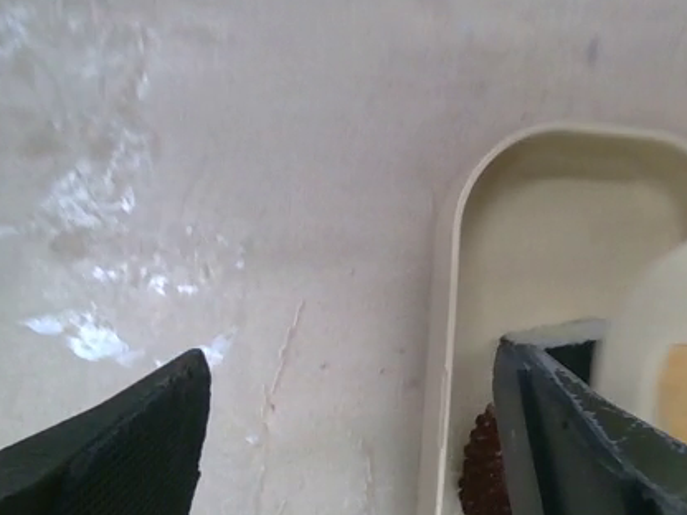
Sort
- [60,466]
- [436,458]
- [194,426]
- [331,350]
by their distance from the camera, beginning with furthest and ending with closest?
[331,350]
[436,458]
[194,426]
[60,466]

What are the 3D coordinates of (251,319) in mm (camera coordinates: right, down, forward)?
(-33, 23, 265)

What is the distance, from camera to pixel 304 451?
0.876ft

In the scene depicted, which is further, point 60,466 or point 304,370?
point 304,370

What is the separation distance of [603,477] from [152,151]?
21.2cm

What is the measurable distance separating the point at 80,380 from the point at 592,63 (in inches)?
8.87

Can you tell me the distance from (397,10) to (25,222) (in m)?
0.155

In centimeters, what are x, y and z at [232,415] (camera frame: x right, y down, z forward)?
(-4.0, 5.8, 26.5)

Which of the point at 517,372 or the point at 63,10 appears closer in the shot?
the point at 517,372

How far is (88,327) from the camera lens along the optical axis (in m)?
0.262

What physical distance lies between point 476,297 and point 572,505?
0.167 meters

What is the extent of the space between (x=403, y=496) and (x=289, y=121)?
5.78 inches

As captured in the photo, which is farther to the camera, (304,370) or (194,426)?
(304,370)

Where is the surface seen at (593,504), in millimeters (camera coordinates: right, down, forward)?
(33, 33, 92)

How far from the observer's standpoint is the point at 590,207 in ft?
0.884

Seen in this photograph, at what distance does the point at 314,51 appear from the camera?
0.864ft

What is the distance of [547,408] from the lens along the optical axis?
11.8 centimetres

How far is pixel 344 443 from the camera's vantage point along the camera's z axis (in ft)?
0.878

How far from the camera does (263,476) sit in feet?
0.875

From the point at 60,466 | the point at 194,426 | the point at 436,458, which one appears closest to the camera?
the point at 60,466

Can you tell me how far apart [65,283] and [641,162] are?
0.216m

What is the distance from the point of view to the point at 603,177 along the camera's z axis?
0.880 ft

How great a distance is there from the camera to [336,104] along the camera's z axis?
0.264 metres
